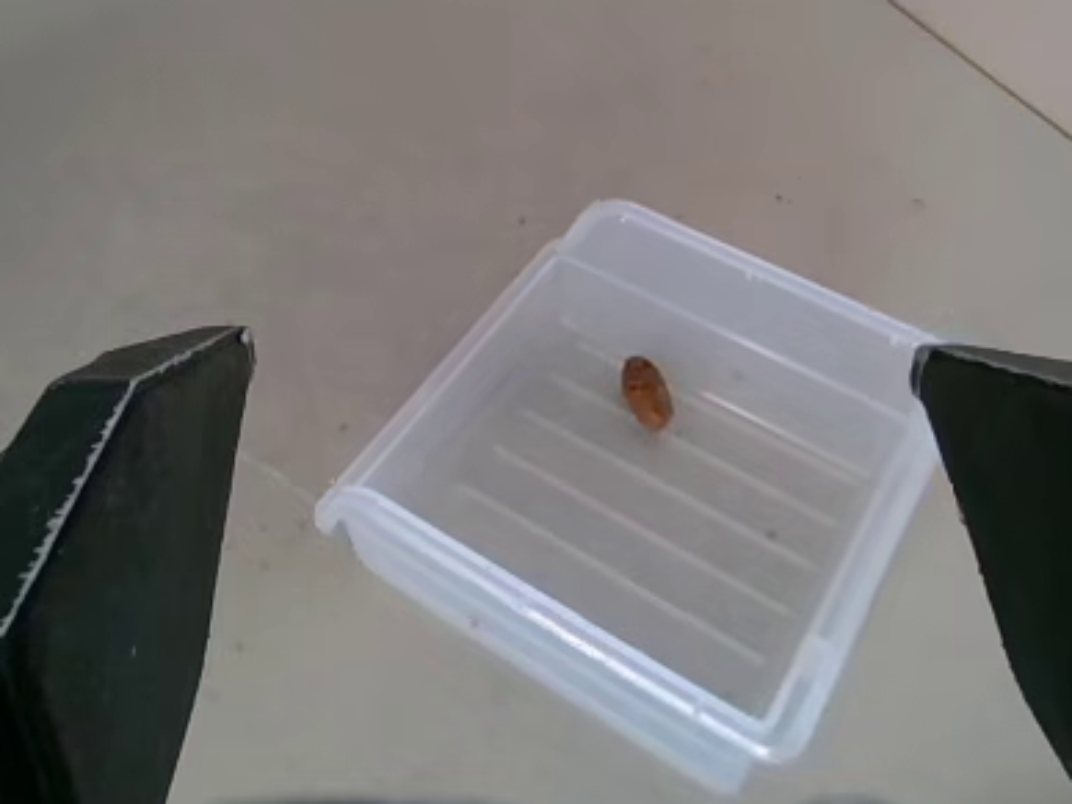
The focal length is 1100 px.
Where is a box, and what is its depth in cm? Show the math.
Location: (636, 487)
Edges: (464, 335), (876, 599)
Span in pixels = √((876 - 464)² + (599 - 335)²) = 489 px
Real span ≈ 10.8 cm
Depth = focal length · real span / span in pixels = 1100 · 10.8 / 489 = 24.3 cm
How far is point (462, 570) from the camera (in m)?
0.212
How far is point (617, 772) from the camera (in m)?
0.219
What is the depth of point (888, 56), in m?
0.376
